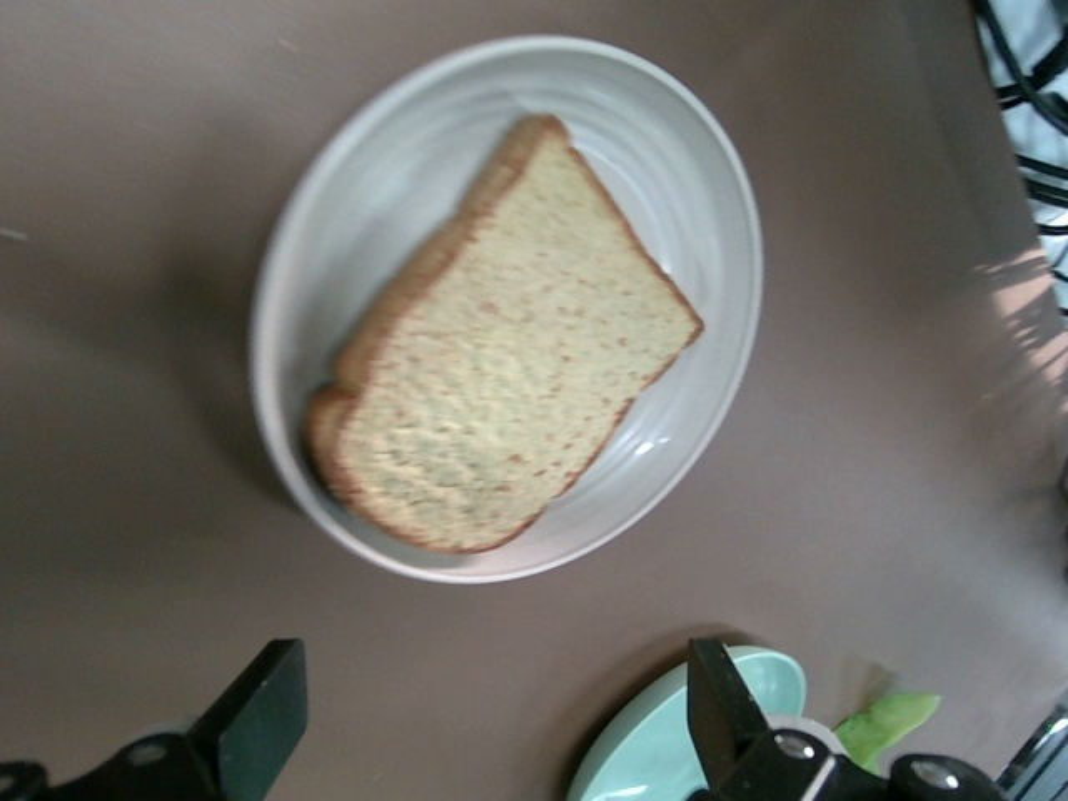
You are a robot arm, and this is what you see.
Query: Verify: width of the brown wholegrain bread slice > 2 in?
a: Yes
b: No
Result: a
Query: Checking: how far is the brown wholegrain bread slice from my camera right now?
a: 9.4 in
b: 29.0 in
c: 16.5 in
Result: a
